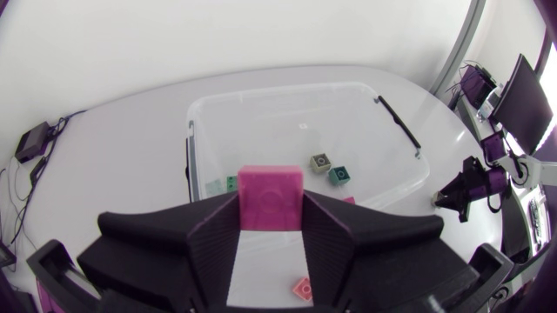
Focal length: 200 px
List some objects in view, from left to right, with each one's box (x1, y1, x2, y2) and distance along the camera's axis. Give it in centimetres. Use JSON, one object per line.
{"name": "clear plastic bin", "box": [187, 83, 429, 210], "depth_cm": 31.0}
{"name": "green toy block", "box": [226, 176, 238, 192], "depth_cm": 33.3}
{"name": "green toy block", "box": [310, 153, 332, 173], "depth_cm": 37.3}
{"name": "green toy block", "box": [328, 166, 351, 185], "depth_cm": 35.8}

